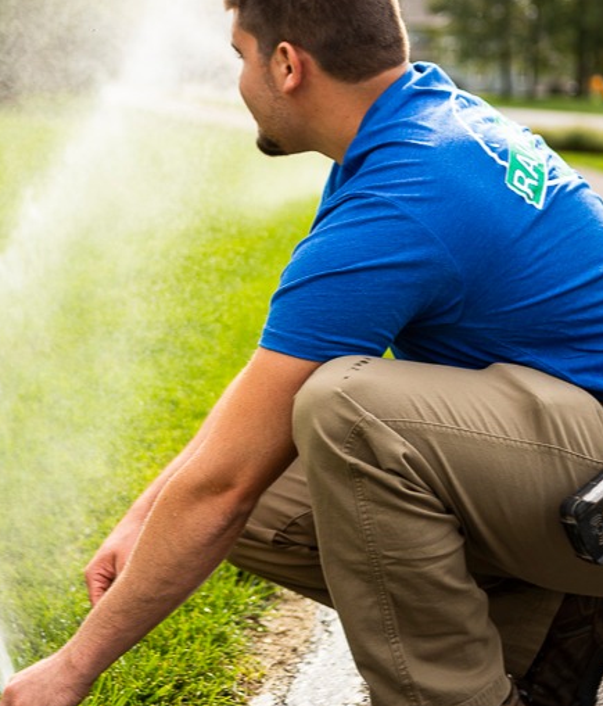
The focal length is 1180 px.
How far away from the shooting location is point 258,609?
270cm

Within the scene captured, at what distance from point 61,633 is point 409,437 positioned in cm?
94

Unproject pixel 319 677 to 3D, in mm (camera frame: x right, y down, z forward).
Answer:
(37, 673, 2458)

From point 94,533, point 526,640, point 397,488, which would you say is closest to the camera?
point 397,488

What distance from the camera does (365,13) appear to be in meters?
2.01

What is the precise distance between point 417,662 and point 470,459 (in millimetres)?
346

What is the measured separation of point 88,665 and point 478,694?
653 mm

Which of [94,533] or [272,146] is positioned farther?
[94,533]

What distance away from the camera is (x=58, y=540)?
114 inches

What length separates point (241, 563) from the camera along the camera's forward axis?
231 centimetres

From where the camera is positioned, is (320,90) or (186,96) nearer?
(320,90)

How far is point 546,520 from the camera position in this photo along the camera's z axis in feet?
6.47

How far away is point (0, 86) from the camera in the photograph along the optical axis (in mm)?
11312

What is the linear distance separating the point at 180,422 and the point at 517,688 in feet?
5.49

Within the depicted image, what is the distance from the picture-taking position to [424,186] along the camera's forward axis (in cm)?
185

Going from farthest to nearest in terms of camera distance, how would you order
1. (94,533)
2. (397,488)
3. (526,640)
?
(94,533) → (526,640) → (397,488)

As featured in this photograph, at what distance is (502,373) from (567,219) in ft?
0.96

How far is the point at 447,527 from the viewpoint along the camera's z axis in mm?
1939

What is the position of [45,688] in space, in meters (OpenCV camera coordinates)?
(-0.41, 0.53, 1.86)

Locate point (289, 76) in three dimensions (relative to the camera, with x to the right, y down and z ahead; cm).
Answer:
(-2, -47, 202)

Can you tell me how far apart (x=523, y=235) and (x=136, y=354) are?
8.72 feet

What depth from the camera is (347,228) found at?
1822 mm

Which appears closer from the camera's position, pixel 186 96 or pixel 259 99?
pixel 259 99
